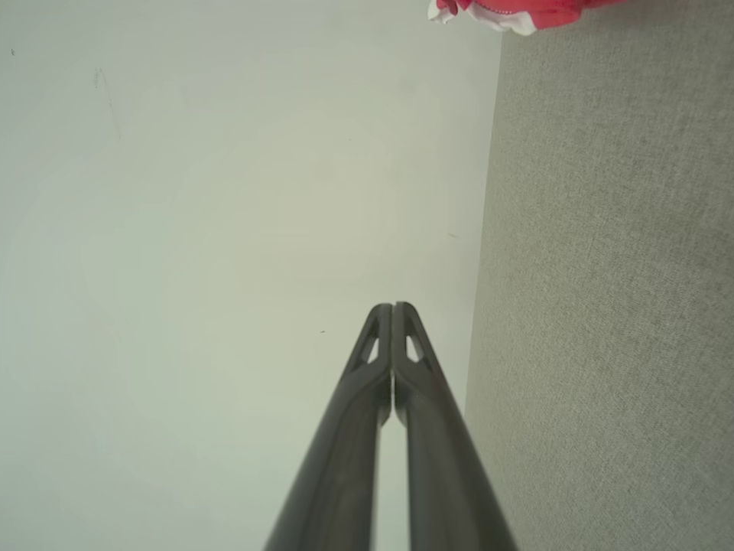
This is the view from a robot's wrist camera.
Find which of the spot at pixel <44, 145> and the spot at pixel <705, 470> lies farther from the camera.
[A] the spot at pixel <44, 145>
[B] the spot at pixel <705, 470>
A
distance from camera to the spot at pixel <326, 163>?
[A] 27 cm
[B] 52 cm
B
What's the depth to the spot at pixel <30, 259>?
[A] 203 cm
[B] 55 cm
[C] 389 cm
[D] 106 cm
B
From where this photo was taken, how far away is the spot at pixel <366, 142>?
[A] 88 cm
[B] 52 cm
B
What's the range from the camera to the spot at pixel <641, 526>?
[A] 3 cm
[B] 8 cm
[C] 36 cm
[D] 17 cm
D
